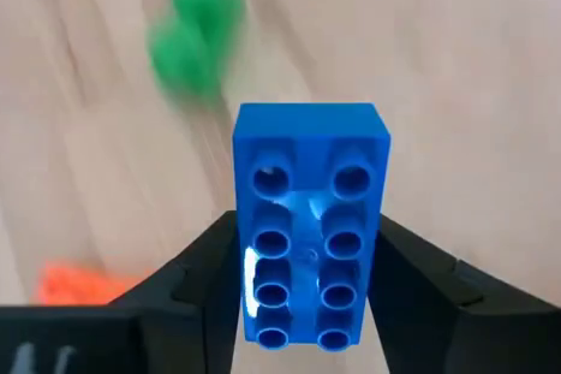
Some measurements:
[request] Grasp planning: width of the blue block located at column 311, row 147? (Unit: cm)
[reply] 2.9 centimetres
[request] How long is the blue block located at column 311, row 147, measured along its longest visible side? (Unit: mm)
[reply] around 60 millimetres
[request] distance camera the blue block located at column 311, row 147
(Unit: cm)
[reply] Close to 7.6 centimetres.
